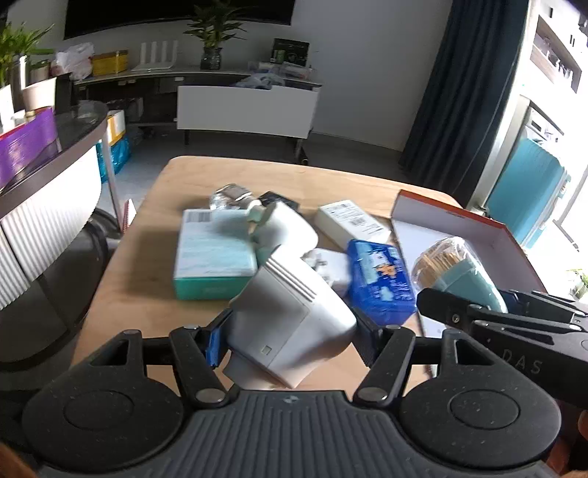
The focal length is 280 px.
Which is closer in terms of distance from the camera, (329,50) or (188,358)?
(188,358)

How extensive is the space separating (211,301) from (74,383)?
0.171 meters

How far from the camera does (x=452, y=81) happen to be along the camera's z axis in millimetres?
1046

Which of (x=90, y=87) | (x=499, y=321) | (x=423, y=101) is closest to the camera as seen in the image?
(x=499, y=321)

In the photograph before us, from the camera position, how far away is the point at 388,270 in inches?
9.66

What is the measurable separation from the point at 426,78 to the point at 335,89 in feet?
1.916

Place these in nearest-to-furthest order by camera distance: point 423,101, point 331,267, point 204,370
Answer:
1. point 204,370
2. point 331,267
3. point 423,101

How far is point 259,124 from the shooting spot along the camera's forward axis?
1.073m

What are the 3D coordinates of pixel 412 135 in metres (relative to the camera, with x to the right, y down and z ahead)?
(0.715, -0.712, 1.435)

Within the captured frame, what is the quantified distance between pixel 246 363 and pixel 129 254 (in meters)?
0.206

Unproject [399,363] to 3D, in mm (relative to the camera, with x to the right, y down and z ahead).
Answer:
(32, 33, 74)

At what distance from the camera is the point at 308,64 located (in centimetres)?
124.2

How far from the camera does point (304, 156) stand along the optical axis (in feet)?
4.526

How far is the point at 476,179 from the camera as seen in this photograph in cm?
110.2

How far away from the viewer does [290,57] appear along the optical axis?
116.3cm

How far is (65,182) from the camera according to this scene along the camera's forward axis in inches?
14.47

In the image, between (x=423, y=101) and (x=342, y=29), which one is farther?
(x=423, y=101)

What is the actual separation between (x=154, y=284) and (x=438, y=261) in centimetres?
22.6

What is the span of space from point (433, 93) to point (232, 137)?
1177mm

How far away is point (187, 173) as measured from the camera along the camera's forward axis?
386 millimetres

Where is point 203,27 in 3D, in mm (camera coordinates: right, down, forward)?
(-419, -1042, 898)

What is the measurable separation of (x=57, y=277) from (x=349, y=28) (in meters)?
1.689

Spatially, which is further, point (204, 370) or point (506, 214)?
point (506, 214)
